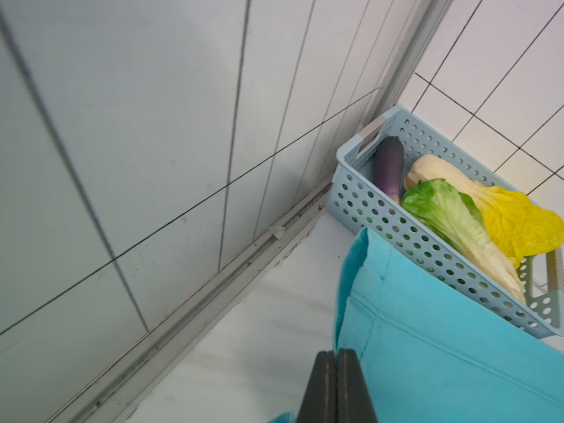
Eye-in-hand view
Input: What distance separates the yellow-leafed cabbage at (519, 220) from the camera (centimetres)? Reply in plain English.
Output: The yellow-leafed cabbage at (519, 220) has a depth from the camera of 27.8 centimetres.
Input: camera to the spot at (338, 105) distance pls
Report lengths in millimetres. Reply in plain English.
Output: From the viewpoint of this photo, the spot at (338, 105) is 297 millimetres away.
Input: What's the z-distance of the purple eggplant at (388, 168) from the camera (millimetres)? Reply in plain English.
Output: The purple eggplant at (388, 168) appears at a camera distance of 353 millimetres.
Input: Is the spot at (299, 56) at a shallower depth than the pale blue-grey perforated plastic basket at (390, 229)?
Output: Yep.
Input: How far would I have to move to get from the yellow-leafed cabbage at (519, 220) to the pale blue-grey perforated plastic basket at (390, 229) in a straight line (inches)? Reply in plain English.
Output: From the yellow-leafed cabbage at (519, 220) to the pale blue-grey perforated plastic basket at (390, 229) it is 6.7 inches.
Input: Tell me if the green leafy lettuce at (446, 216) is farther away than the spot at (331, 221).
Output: Nope.
